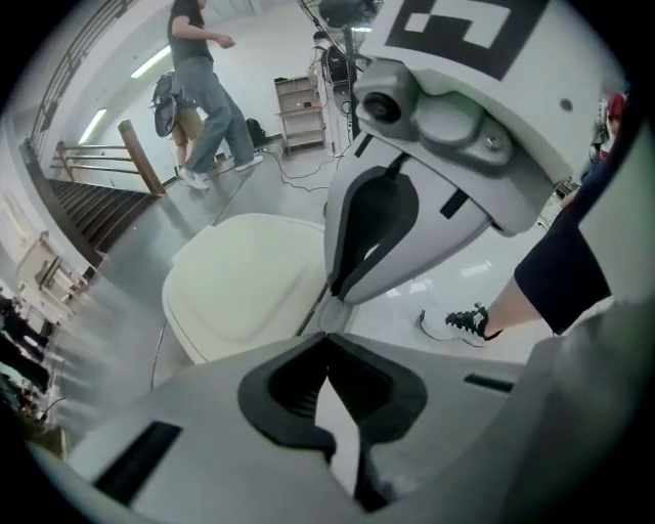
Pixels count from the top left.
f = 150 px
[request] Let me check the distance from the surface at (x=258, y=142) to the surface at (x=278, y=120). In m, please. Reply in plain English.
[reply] Looks like 0.54 meters.
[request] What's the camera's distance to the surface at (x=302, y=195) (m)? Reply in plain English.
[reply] Roughly 1.16 meters.
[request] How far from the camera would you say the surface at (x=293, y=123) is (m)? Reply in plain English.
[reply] 2.13 meters.
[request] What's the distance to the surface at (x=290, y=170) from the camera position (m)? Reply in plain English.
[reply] 1.66 meters, roughly.
